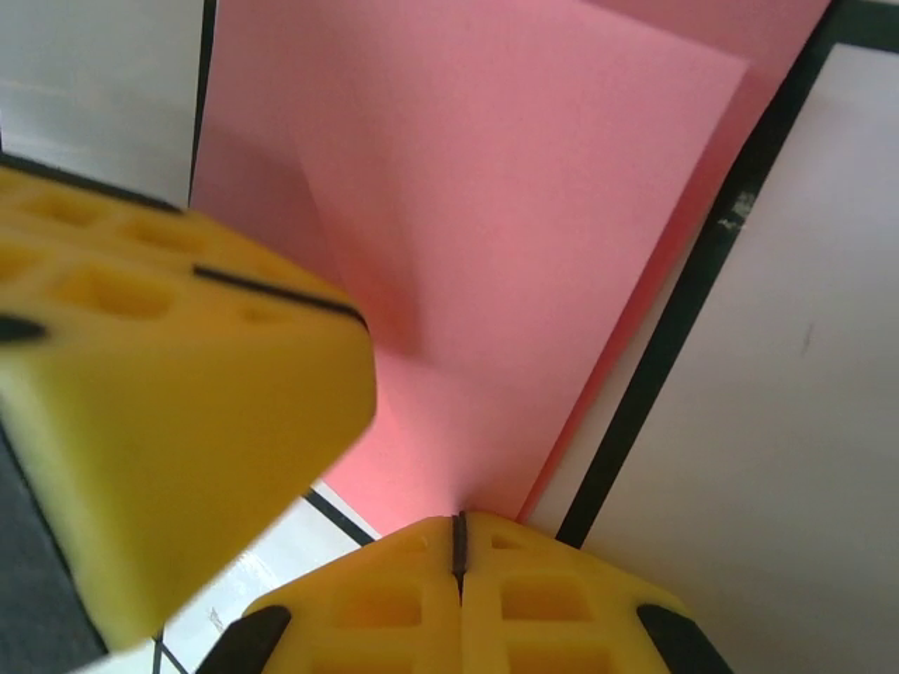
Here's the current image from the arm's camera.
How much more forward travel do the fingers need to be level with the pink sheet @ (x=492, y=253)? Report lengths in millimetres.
10
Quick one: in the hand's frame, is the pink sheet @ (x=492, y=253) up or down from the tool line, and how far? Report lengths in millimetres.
up: 48
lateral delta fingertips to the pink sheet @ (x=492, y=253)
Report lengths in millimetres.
right: 4
